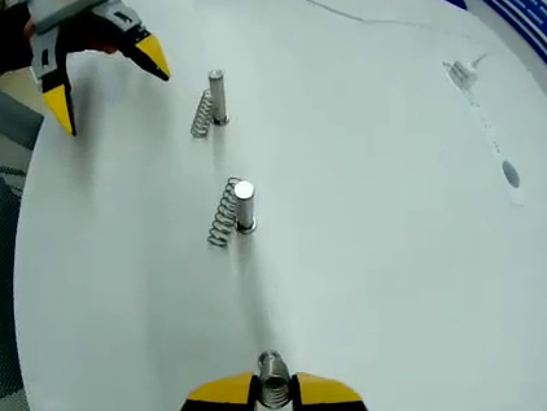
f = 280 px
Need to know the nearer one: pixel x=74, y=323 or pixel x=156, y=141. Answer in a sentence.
It's pixel x=74, y=323.

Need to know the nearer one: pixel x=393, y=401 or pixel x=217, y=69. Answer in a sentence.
It's pixel x=393, y=401.

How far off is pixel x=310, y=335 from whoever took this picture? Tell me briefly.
Maybe 175 mm.

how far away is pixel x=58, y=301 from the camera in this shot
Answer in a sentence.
It's roughly 165 mm from the lens.

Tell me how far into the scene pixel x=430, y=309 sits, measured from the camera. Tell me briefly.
Roughly 189 mm.

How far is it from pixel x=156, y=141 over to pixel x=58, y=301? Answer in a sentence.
It's about 165 mm.

